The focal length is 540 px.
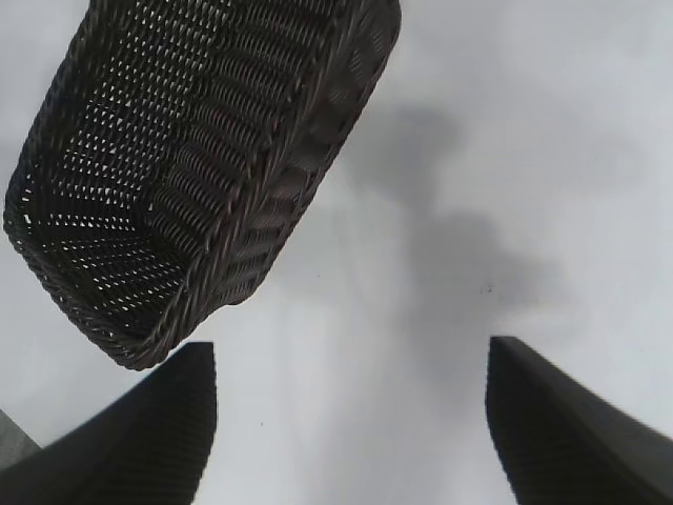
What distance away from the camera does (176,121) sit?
380 millimetres

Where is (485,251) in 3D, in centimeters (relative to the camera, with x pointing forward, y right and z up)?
(30.3, 8.2, -0.6)

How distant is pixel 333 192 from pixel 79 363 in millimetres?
281

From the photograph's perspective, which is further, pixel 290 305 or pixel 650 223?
pixel 290 305

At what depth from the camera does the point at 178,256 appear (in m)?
0.376

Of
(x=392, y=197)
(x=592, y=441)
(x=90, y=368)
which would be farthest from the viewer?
(x=90, y=368)

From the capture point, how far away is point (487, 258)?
302mm

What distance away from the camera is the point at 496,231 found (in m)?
0.302

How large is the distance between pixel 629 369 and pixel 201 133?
0.296 metres

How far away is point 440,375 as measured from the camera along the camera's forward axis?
303 mm

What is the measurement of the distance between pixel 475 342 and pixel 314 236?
0.124 meters

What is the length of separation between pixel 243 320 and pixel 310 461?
102 mm

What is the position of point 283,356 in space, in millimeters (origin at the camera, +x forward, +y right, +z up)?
(352, -37, -75)

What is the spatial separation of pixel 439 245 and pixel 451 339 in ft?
0.178

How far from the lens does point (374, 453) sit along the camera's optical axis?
0.313 m

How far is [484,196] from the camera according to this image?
309 millimetres

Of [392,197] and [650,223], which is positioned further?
[392,197]

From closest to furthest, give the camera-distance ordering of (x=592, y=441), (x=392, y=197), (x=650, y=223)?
(x=592, y=441)
(x=650, y=223)
(x=392, y=197)

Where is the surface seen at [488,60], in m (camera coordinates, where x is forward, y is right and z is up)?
(0.322, 0.088, 0.107)

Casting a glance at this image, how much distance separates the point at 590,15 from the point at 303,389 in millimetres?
274

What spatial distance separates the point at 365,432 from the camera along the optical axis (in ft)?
1.041

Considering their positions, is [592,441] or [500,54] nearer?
[592,441]

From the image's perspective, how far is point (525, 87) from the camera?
30.9 centimetres
